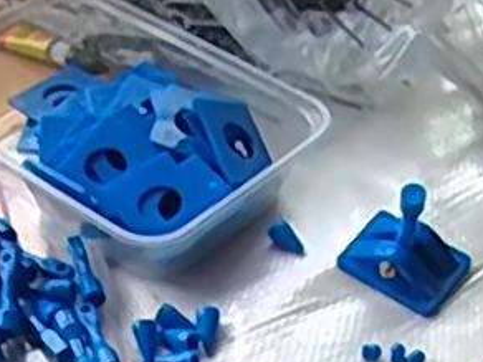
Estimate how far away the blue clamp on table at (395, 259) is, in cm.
41.2
